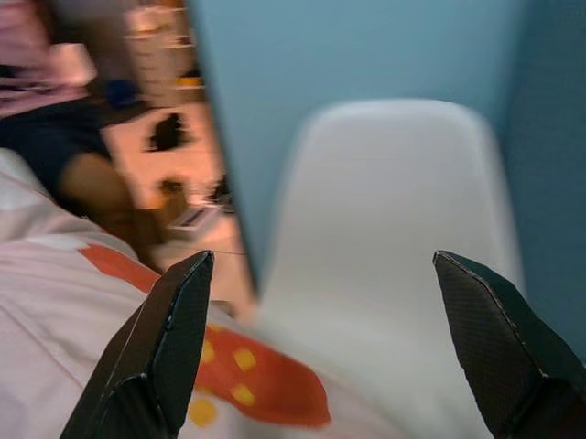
Between pixel [510, 208] and pixel [182, 368], the object deeper in the scene is pixel [510, 208].
Pixel [27, 17] has a depth from the camera of 34.8in.
From the lens, pixel [503, 339] is about 3.0in away.
Pixel [43, 46] is at a depth of 36.3in.
Between pixel [439, 104] and pixel [78, 416], the object deeper in the scene is pixel [439, 104].
The 3D distance between pixel [27, 17] and pixel [439, 104] comes to 38.6in.
